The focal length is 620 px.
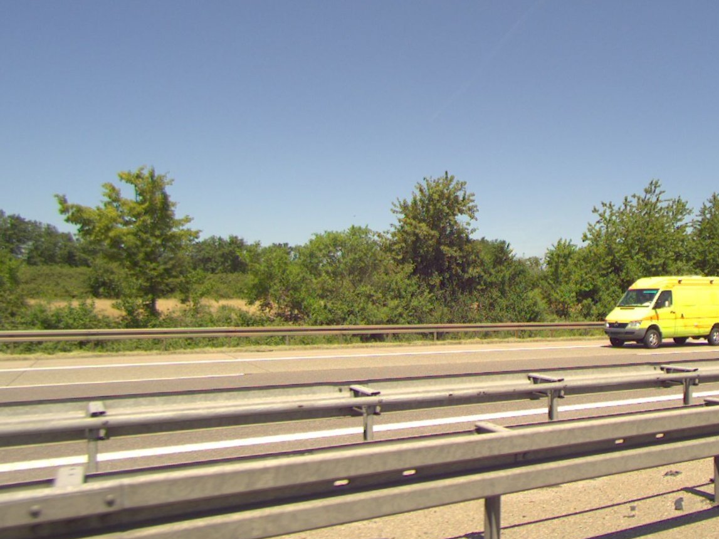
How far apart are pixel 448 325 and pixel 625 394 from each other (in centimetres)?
1577

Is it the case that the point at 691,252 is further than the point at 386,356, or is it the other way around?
the point at 691,252

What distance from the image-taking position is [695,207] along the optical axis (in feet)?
123

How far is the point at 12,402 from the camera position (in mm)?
9810

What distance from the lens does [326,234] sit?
28027 mm

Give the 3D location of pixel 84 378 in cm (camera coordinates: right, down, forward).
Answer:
(-518, 202, 1275)

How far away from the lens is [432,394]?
5.35 metres

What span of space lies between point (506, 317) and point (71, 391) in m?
18.5

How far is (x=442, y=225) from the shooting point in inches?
1084

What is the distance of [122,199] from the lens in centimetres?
2372

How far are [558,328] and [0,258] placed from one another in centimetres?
2333

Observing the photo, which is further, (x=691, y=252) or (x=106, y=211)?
(x=691, y=252)

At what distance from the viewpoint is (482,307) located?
94.5 feet

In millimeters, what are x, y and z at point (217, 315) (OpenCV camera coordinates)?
(-5522, 1782, 25805)

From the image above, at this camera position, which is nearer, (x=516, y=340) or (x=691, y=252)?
(x=516, y=340)

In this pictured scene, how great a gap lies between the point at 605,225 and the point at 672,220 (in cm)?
760

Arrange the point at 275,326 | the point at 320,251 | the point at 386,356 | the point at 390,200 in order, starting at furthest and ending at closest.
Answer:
the point at 390,200, the point at 320,251, the point at 275,326, the point at 386,356

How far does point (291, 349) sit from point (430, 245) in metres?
10.2

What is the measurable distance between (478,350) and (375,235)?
11003 millimetres

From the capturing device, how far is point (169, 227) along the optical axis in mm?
25564

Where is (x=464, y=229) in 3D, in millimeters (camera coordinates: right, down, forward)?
(5006, -1847, 29007)

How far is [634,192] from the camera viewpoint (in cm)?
3554

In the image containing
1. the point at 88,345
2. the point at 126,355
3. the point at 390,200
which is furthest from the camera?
the point at 390,200
